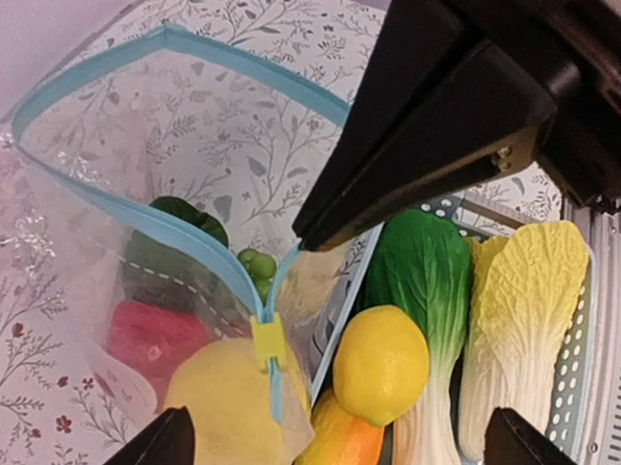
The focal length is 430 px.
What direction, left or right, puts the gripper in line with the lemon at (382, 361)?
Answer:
right
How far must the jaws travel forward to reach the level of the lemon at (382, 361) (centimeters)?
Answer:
roughly 13.1 cm
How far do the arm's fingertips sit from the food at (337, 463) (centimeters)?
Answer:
roughly 20.2 cm
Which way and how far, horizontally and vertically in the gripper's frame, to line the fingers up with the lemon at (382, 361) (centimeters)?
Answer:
right: 2.7 cm, down: 10.5 cm
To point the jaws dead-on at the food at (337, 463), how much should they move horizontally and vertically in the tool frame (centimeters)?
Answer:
left: 0.1 cm, down: 17.6 cm
